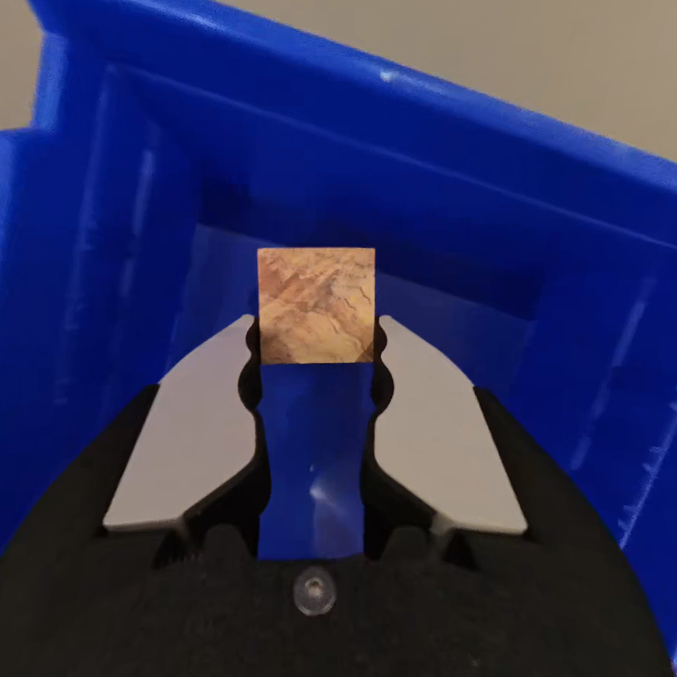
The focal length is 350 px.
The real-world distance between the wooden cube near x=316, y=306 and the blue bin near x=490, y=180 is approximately 0.062 m.
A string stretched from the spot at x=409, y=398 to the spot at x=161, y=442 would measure 0.059 m.
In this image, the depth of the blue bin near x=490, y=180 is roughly 0.105 m.
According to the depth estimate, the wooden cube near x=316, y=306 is 0.113 m from the camera.
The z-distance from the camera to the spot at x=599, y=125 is 0.189 m.
